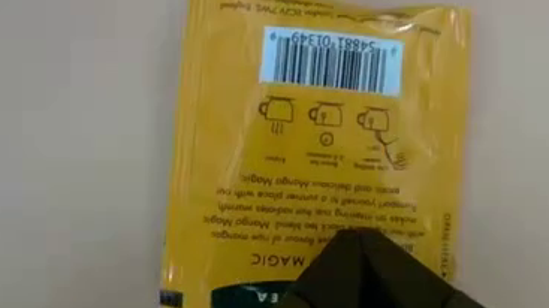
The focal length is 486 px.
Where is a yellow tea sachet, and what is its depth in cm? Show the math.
Location: (317, 141)
Edges: (175, 145), (462, 168)
Size in pixels = √((462 - 175)² + (168 - 145)²) = 288 px
True size ≈ 6.4 cm
Depth = focal length · true size / size in pixels = 486 · 6.4 / 288 = 10.8 cm
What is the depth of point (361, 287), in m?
0.081
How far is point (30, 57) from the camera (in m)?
0.108
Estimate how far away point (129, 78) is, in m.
0.109
